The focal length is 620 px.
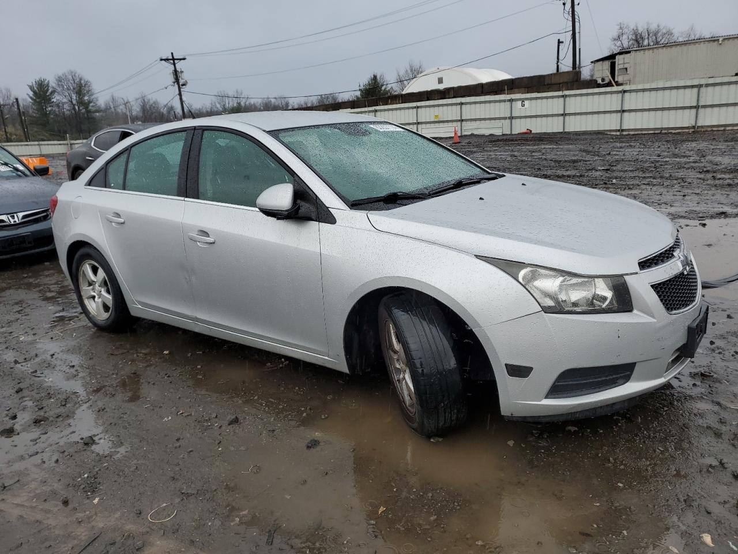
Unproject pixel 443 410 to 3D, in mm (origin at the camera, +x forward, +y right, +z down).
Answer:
(3031, 366, 654)

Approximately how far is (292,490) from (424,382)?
0.80 m

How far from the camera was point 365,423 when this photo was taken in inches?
137

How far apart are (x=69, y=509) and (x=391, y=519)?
1.52 meters

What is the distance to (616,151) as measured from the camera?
17.6m

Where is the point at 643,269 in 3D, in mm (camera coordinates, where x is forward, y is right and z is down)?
(2805, 1243, -33)

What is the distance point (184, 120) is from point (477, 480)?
3.31 metres

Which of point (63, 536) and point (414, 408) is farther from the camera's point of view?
point (414, 408)

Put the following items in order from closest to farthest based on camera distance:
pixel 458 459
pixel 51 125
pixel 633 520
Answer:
pixel 633 520
pixel 458 459
pixel 51 125

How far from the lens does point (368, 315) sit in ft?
11.1

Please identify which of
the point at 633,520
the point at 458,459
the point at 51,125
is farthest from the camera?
the point at 51,125

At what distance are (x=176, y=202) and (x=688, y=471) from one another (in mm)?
3355

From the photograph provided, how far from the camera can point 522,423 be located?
3.39 meters

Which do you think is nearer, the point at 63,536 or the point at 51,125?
the point at 63,536

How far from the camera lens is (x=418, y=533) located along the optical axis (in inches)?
101

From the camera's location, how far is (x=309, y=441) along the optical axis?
10.9 feet

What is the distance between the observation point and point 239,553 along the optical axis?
2525 mm

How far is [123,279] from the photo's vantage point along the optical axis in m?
4.64

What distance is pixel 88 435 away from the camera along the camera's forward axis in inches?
141

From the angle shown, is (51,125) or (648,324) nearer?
(648,324)

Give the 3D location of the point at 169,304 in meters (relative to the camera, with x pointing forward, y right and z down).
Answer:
(4.35, -1.40, 0.20)

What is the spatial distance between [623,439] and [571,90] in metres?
28.5

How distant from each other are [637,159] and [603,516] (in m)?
14.4
